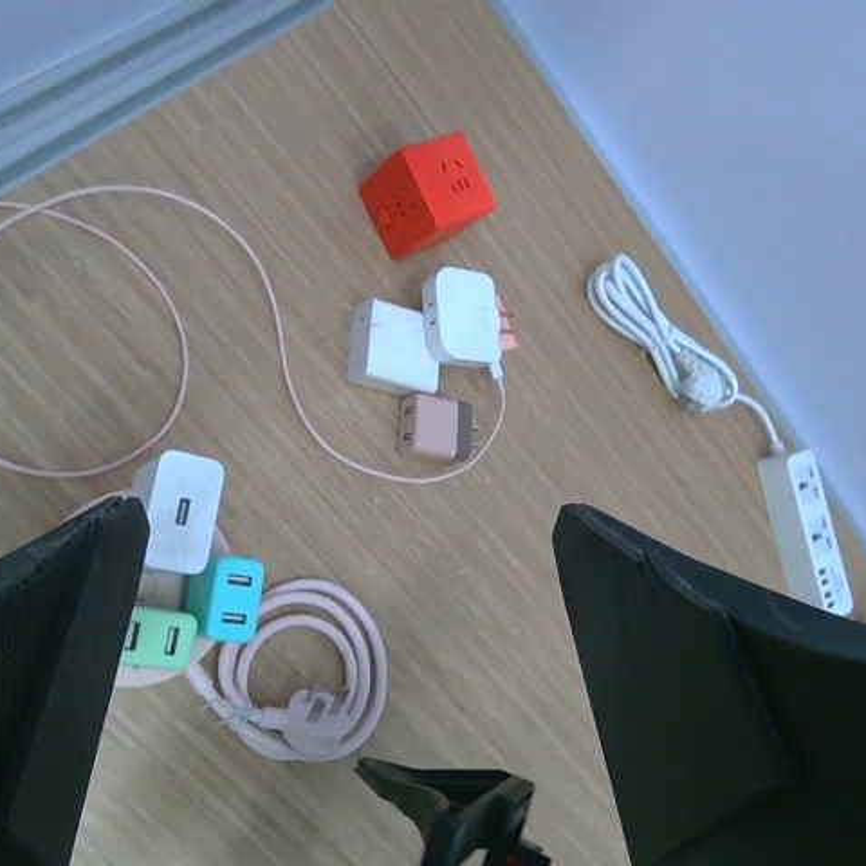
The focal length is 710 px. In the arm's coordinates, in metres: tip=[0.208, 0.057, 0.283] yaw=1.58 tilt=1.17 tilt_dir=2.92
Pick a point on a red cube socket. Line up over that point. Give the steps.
Red cube socket: pixel (421, 193)
Going straight down, the gripper lands at: (109, 573)
Offset right in the picture ~ 0.162 m
Offset up in the picture ~ 0.243 m
Picture right, in the arm's axes = (cos(yaw), sin(yaw)) = (cos(1.58), sin(1.58)) = (-0.009, 1.000)
Picture up, in the arm's axes = (-sin(yaw), cos(yaw)) = (-1.000, -0.009)
Move = offset right * picture right + offset up * picture up = 0.162 * (-0.009, 1.000) + 0.243 * (-1.000, -0.009) = (-0.244, 0.160) m
Target = tip + move = (0.208, 0.057) + (-0.244, 0.160) = (-0.036, 0.217) m
Length of the move = sqrt((-0.244)**2 + 0.160**2) = 0.292 m
Lined up already (within 0.02 m)? 0.292 >= 0.02, so no
